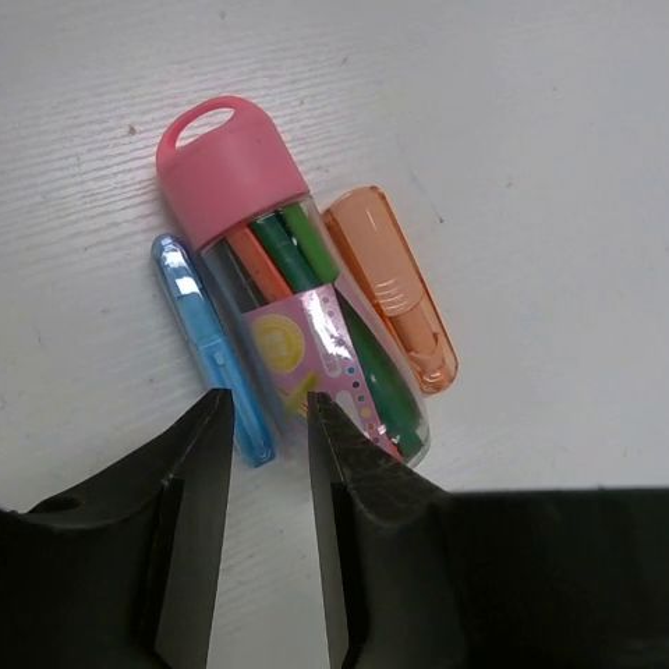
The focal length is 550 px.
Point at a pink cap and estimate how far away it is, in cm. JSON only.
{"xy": [234, 173], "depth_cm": 16.3}
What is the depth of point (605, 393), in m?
0.248
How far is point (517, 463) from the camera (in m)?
0.237
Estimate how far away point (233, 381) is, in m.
0.181
